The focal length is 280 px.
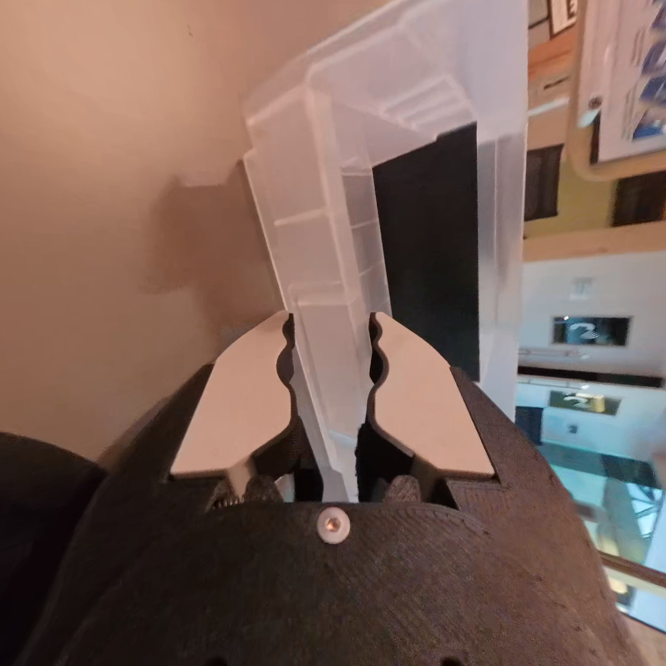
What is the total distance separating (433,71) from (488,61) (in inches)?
1.89

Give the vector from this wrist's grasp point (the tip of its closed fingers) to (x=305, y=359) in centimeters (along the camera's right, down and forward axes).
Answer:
(-1.4, 2.2, 0.2)

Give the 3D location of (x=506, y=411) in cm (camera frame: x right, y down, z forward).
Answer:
(17.4, 7.8, 28.0)

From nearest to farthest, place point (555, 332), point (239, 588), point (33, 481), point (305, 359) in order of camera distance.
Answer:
point (239, 588), point (33, 481), point (305, 359), point (555, 332)

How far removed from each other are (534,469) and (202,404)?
0.08m

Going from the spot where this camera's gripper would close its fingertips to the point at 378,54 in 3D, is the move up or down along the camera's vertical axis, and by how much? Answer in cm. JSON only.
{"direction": "up", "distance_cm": 8.4}

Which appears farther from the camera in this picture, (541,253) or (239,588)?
(541,253)

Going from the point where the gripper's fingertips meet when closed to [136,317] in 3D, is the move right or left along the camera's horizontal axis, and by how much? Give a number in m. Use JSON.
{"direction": "left", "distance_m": 0.064}

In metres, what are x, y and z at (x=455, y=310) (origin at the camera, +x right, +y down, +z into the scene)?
(0.094, -0.017, 0.214)

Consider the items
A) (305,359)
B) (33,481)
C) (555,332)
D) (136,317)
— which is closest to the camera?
(33,481)

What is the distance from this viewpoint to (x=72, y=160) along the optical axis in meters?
0.08

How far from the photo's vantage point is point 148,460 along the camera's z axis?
0.210 ft

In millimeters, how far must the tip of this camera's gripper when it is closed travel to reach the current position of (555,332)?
5100

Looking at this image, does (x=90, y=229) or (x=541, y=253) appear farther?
(x=541, y=253)

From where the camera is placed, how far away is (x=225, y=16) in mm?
113

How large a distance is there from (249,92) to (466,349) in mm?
208

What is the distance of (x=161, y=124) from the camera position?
0.10m

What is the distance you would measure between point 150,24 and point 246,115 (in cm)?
3.5

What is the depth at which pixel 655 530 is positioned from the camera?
3.84m

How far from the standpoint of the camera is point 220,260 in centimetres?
11.6

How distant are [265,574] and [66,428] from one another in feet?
0.24

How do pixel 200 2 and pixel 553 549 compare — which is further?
pixel 200 2

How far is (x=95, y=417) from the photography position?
84 millimetres

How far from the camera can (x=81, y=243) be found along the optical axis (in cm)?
7.9

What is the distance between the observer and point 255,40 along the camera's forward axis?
0.13 meters

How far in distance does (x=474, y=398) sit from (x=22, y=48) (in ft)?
0.48

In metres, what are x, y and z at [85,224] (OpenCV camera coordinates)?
(-0.071, -0.031, 0.080)
